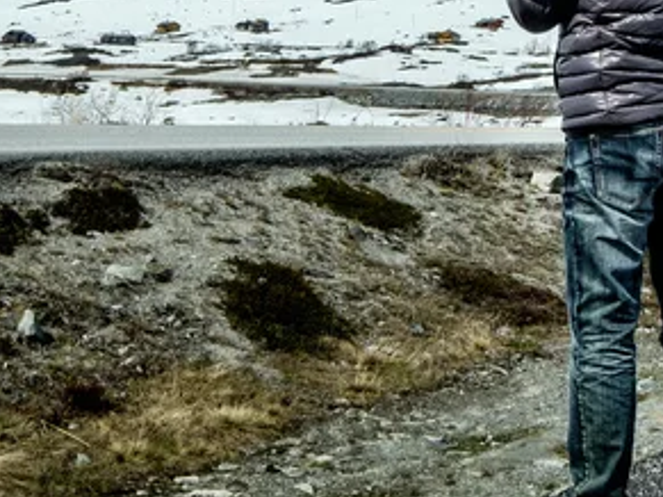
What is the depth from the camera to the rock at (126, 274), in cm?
860.9
